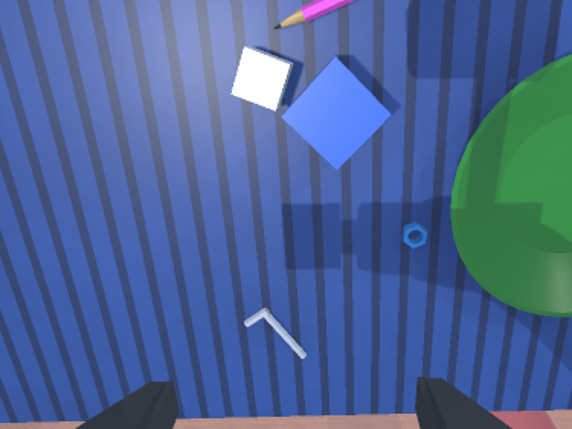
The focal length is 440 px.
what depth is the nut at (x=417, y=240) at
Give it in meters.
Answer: ~0.257 m
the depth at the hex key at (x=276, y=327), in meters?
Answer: ~0.284 m
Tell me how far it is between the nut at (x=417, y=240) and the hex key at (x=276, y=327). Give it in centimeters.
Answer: ~10.5 cm
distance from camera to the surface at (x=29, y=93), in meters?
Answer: ~0.251 m
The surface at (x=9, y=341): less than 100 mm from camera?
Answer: nope
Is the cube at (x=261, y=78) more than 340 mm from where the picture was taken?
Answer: nope
